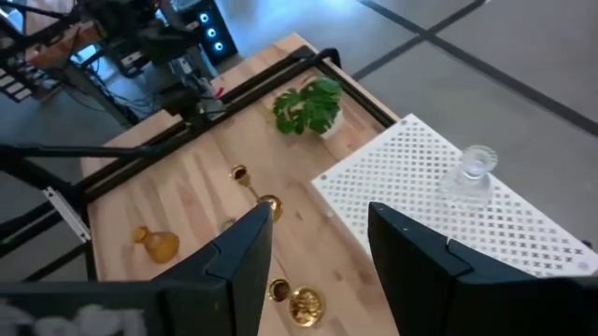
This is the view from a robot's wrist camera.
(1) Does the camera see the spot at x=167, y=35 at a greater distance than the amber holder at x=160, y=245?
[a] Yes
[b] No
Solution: [b] No
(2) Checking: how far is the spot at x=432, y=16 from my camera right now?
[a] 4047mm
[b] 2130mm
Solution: [b] 2130mm
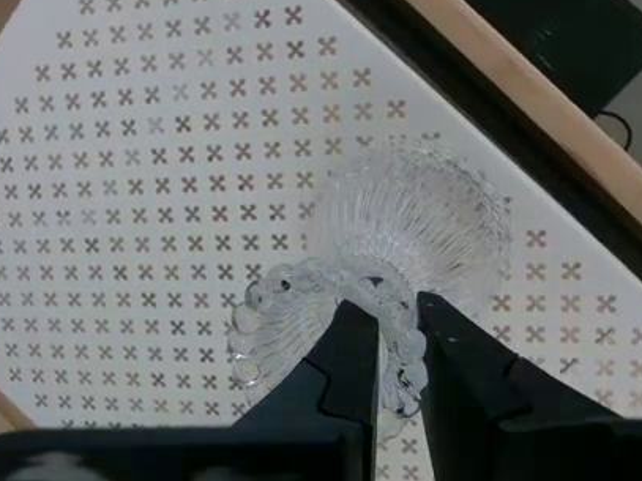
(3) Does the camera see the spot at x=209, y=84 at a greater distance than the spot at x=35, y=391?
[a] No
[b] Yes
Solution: [a] No
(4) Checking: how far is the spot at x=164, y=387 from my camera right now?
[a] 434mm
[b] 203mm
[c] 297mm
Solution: [b] 203mm
